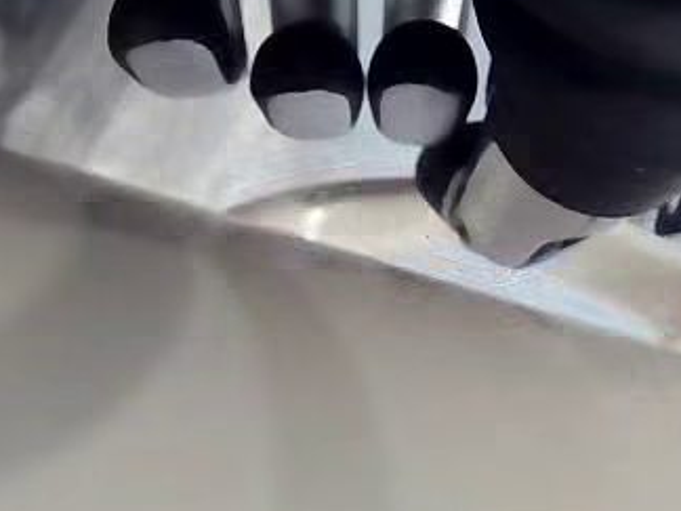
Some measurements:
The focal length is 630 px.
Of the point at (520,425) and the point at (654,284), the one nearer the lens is the point at (520,425).
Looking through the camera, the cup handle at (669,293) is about 13 cm away.
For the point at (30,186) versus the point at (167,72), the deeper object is the point at (167,72).
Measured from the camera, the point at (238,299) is 7 cm away.
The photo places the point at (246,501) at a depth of 5 cm.
